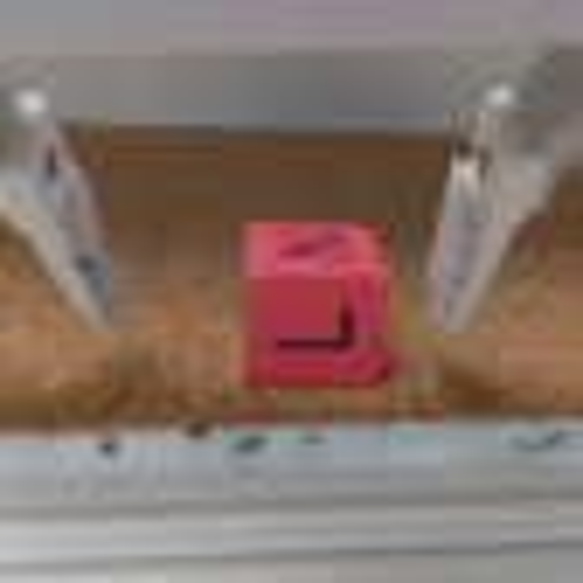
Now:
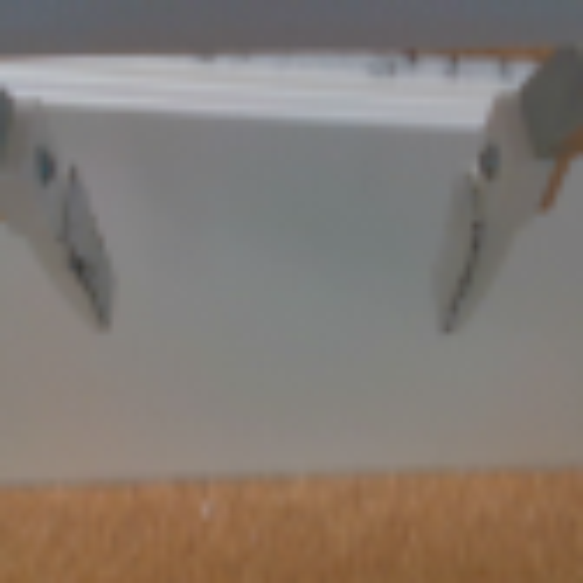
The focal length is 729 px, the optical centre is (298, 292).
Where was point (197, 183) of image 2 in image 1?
out of view
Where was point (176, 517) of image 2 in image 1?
out of view
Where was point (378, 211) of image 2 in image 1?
out of view
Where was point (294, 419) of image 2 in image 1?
out of view
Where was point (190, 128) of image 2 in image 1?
out of view
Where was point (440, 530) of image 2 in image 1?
out of view
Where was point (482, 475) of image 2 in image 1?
out of view
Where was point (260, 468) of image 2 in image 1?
out of view
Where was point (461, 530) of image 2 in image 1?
out of view
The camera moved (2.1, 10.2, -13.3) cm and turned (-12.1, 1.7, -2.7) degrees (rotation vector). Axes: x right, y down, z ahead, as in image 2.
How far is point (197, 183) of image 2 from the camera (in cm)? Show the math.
Same point in image 1: out of view, so can't triangulate
Estimated depth ≈ 30.3 cm
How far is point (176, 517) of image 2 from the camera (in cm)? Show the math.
Same point in image 1: out of view, so can't triangulate
Estimated depth ≈ 42.4 cm
